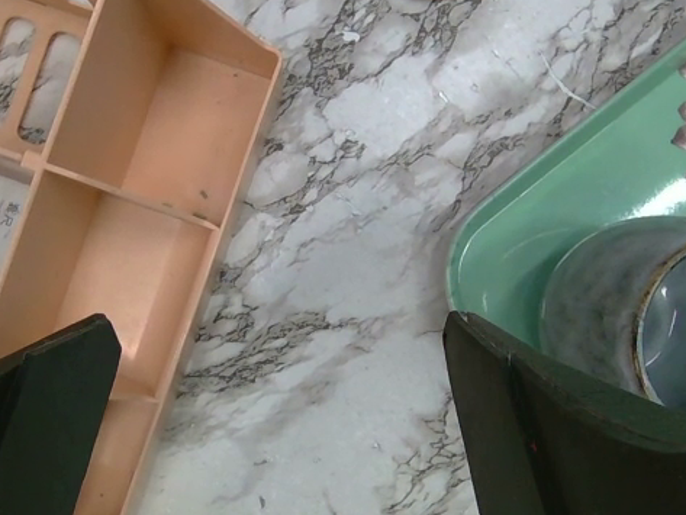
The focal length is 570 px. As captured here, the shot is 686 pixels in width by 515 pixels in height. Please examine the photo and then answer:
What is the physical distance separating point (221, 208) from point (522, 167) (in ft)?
0.51

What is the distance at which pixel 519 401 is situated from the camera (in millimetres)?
102

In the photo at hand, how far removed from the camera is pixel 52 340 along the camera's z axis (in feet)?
0.38

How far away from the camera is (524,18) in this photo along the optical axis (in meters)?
0.30

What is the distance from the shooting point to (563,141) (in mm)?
288

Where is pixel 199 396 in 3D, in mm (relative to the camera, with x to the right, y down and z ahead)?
(-73, 70, 283)

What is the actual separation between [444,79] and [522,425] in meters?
0.23

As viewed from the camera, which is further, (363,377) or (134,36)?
(363,377)

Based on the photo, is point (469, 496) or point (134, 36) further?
point (469, 496)

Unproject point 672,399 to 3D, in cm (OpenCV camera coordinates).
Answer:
(15.4, 6.7, 27.5)

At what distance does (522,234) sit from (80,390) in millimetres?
232

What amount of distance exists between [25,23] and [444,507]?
32.6 cm

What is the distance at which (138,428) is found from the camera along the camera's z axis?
271 millimetres

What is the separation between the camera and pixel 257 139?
0.26 meters

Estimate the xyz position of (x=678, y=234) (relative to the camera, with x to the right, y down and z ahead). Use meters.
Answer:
(0.125, -0.009, 0.219)

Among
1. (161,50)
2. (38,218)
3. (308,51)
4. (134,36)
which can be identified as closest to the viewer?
(38,218)

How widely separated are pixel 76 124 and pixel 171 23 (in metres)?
0.07

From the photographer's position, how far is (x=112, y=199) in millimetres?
261

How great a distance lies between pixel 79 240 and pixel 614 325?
0.737 ft

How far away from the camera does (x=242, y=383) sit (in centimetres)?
28.5

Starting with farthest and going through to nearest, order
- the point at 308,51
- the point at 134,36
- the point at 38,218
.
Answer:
1. the point at 308,51
2. the point at 134,36
3. the point at 38,218

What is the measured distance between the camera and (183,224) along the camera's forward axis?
0.867 feet

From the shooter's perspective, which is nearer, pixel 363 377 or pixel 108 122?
pixel 108 122
